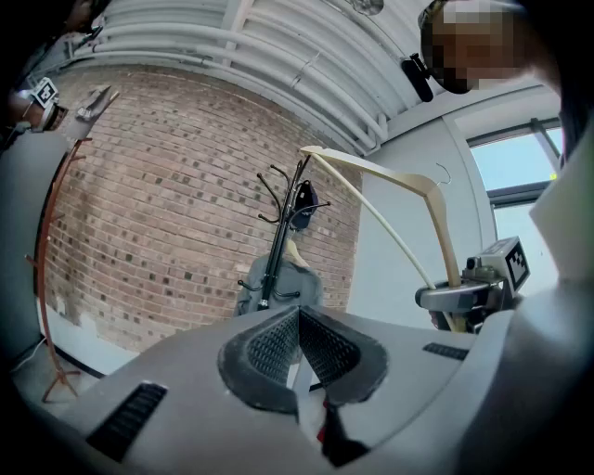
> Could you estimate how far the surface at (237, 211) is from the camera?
32.8 in
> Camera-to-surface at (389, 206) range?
47.4 in
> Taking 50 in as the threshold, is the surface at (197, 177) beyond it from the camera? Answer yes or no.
no
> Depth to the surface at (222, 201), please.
31.1 in
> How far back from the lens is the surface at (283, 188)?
39.7 in
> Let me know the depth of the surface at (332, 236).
48.1 in
